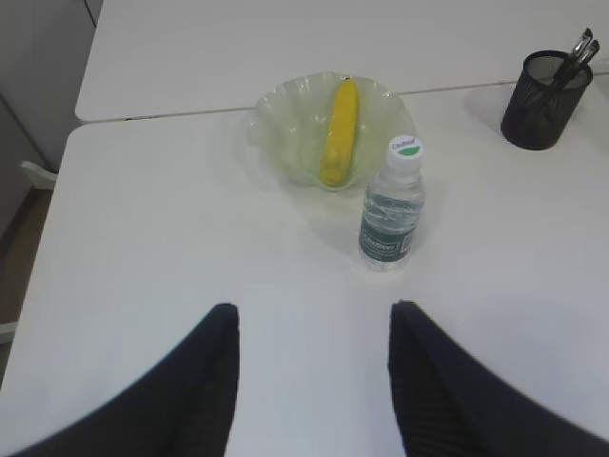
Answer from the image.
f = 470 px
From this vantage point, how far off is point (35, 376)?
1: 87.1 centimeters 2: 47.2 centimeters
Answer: 2
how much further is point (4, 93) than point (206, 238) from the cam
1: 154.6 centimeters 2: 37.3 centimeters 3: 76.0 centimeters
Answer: 3
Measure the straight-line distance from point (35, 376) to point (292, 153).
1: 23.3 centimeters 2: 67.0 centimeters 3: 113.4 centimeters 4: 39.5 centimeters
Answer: 4
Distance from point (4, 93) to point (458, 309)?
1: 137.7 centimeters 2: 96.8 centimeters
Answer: 1
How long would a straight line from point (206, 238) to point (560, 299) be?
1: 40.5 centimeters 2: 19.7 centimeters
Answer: 1
